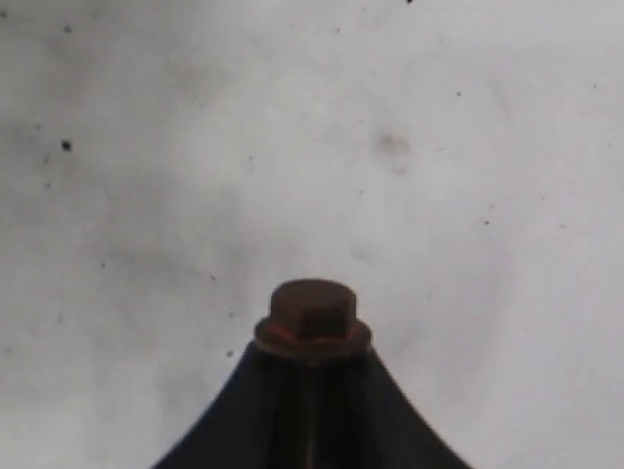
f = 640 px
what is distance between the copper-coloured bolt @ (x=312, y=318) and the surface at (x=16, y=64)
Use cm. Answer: 7.8cm
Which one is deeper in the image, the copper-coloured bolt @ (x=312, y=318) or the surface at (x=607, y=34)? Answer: The surface at (x=607, y=34)
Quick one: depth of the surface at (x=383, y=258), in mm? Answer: 157mm
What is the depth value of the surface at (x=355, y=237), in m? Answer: 0.153m
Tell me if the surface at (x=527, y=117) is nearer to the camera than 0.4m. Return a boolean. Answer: True
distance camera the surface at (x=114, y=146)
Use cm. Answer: 13.4cm
